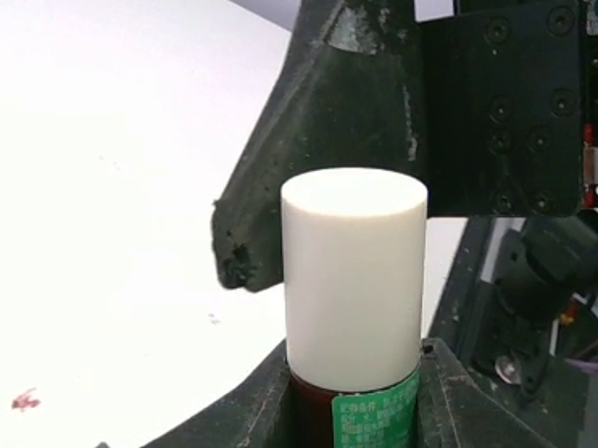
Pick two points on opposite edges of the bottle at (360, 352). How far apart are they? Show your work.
Real span ≈ 2.2 cm
Opposite edges: (287, 352), (418, 352)
Span in the image = 418 - 287 = 131 px
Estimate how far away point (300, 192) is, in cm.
9.8
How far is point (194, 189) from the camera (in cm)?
57.0
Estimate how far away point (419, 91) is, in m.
0.158
